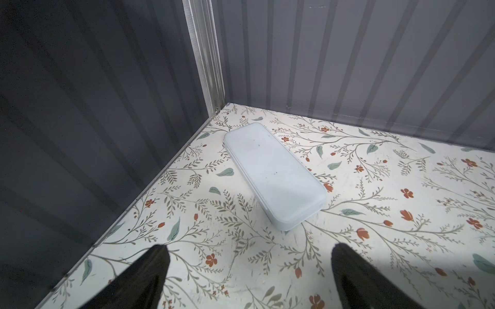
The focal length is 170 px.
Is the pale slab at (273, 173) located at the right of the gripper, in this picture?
Yep
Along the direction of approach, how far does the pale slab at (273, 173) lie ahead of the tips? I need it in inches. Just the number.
6.6
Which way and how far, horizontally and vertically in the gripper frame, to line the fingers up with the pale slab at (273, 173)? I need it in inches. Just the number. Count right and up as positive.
1.6, -2.4
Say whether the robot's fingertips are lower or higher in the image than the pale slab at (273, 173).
Lower
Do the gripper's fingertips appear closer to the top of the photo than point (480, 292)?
Yep
